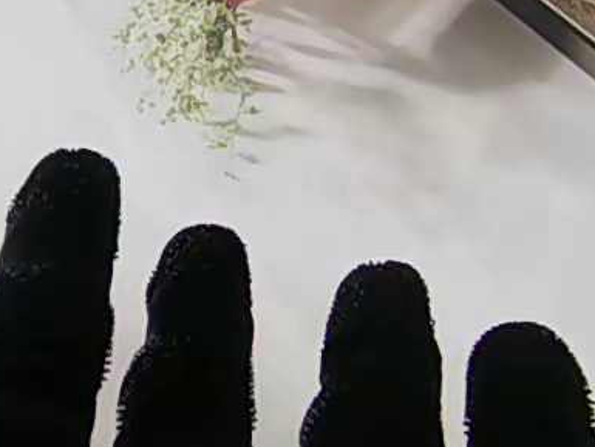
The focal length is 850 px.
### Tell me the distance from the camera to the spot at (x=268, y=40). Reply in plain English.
The spot at (x=268, y=40) sits about 73 cm away.

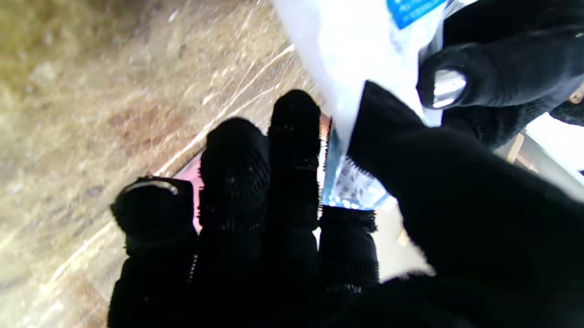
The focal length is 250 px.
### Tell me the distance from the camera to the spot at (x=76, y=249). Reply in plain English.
The spot at (x=76, y=249) sits about 16 cm away.

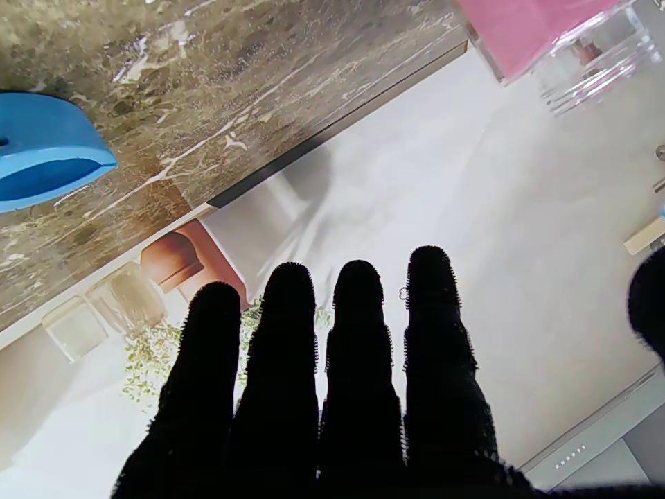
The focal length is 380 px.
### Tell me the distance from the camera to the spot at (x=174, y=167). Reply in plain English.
The spot at (x=174, y=167) sits about 33 cm away.

